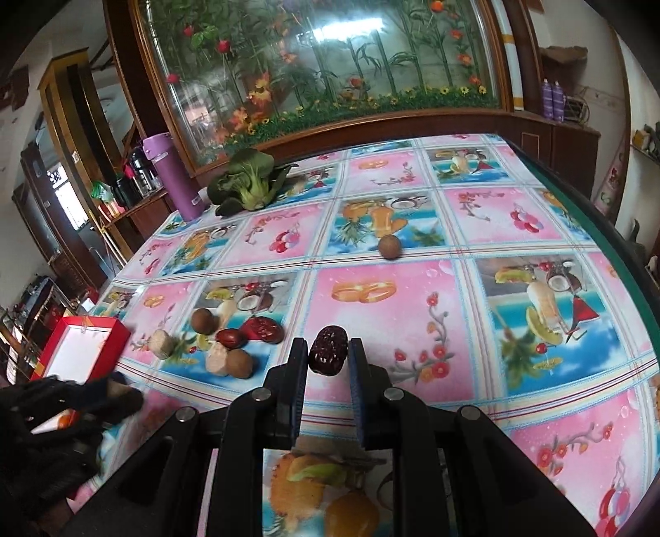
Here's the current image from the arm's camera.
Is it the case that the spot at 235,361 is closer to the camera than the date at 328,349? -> No.
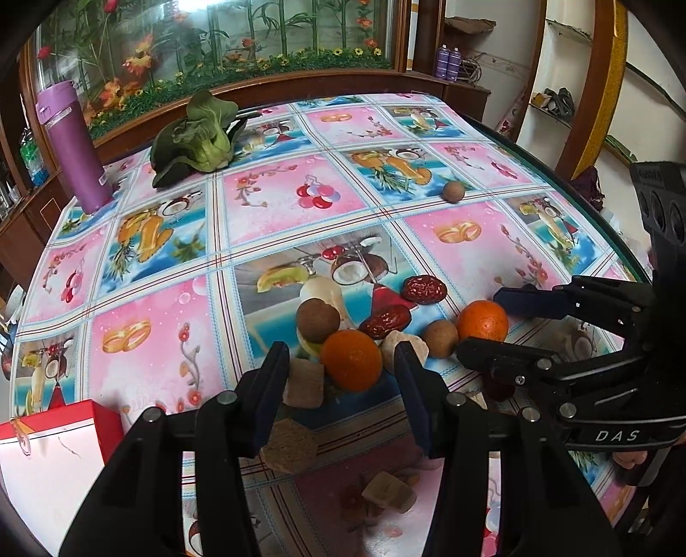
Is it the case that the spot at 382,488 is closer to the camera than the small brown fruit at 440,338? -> Yes.
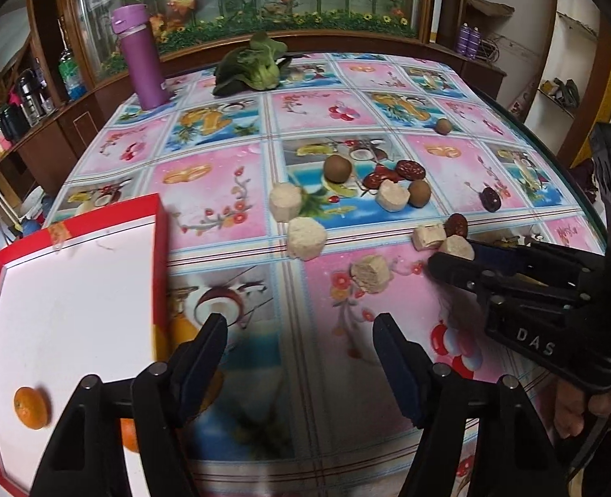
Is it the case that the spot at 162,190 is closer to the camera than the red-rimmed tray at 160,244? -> No.
